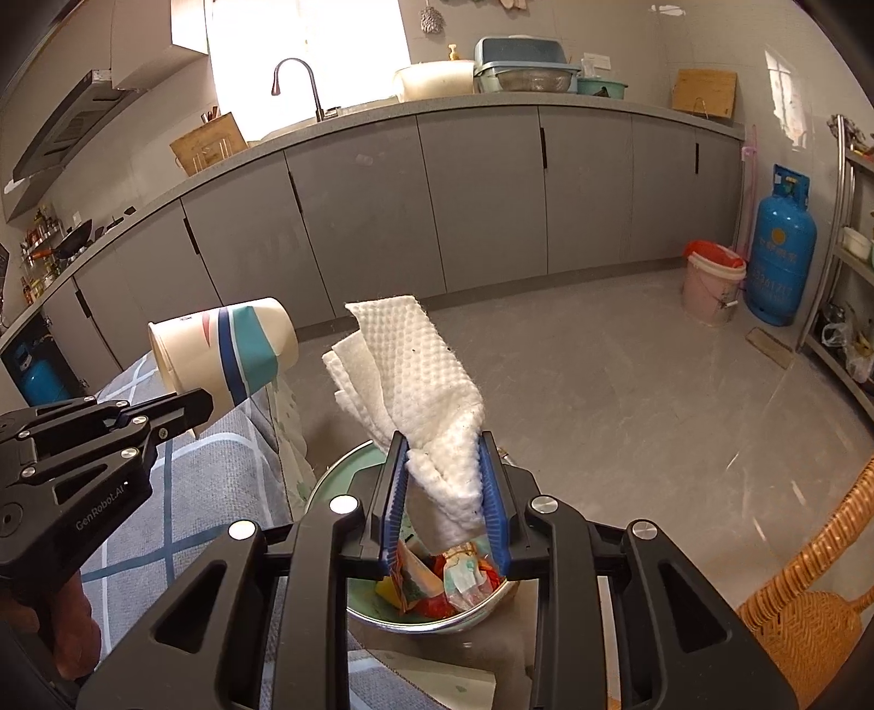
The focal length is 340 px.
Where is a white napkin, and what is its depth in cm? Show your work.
Pixel: (396, 373)
Opposite edges: (375, 442), (473, 383)
Span in pixels = √((473 - 375)² + (442 - 383)²) = 114 px
Real span ≈ 4.4 cm
Distance from the camera = focal length × real span / span in pixels = 340 × 4.4 / 114 = 13.1 cm
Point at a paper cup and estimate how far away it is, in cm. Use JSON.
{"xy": [229, 351], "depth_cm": 15.9}
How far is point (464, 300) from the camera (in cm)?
126.7
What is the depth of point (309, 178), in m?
0.898
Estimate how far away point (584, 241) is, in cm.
117.0
